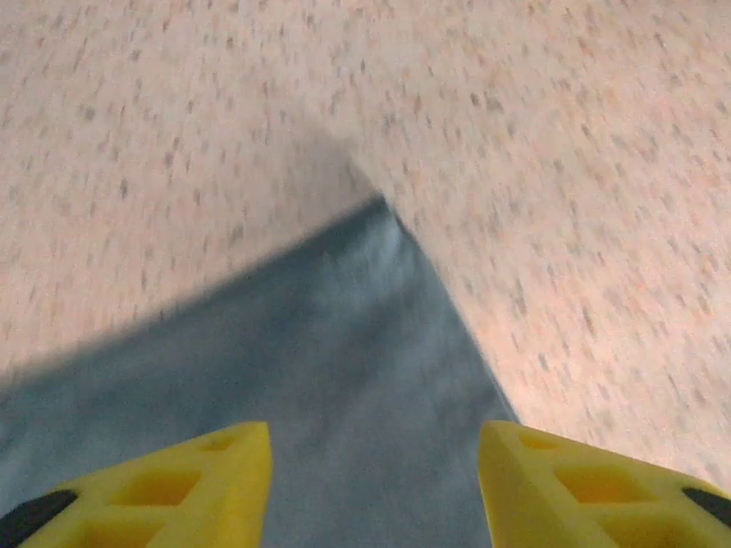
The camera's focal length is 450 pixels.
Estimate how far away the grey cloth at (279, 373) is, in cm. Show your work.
True size ≈ 16.2 cm
Edges: (46, 373), (490, 373)
Apparent size = 490 - 46 = 444 px
Depth = focal length * true size / apparent size = 450 * 16.2 / 444 = 16.4 cm
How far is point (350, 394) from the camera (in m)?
0.156
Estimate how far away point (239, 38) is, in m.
0.162
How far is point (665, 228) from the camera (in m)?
0.148
